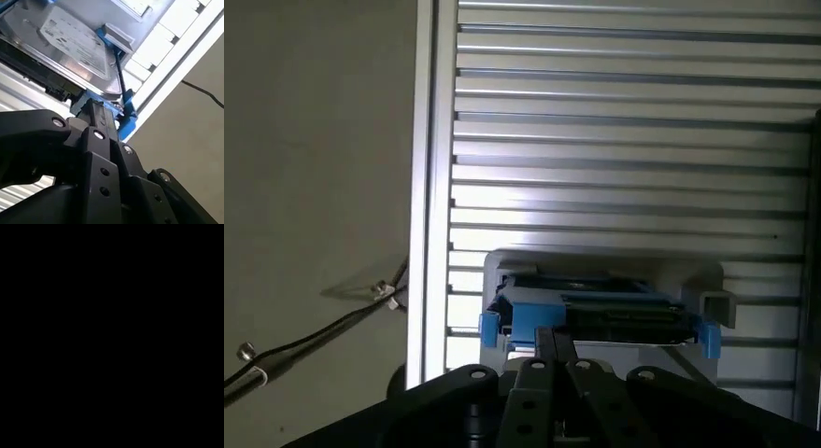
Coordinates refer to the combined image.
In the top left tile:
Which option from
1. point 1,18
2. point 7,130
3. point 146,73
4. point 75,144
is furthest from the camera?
point 146,73

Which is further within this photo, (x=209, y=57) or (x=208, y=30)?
(x=209, y=57)

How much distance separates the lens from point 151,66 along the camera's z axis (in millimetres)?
336

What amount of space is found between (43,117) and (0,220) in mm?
48

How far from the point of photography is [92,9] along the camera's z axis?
28.8 centimetres

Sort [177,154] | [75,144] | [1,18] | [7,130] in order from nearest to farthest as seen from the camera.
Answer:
[7,130], [75,144], [1,18], [177,154]

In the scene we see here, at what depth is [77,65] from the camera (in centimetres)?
18.3

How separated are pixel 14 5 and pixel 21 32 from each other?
0.140ft

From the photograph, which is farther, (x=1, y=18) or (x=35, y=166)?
(x=1, y=18)

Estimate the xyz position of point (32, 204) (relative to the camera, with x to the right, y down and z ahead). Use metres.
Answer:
(-0.021, 0.025, 0.070)

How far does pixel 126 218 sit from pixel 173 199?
24mm

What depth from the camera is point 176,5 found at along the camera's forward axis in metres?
0.304

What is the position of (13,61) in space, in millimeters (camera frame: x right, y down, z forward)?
(-59, -30, 160)

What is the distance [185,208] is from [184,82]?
1.205 metres

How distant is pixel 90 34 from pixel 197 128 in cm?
122.2

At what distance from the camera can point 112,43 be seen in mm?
277

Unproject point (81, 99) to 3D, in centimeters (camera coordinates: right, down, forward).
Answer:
(-2.0, -0.8, 17.3)

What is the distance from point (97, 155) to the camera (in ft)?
0.313

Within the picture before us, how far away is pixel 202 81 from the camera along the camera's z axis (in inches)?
49.89

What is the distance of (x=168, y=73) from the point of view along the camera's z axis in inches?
13.55

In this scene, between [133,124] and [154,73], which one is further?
[154,73]

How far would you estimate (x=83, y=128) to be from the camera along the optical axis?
0.399 ft

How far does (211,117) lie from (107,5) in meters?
1.188
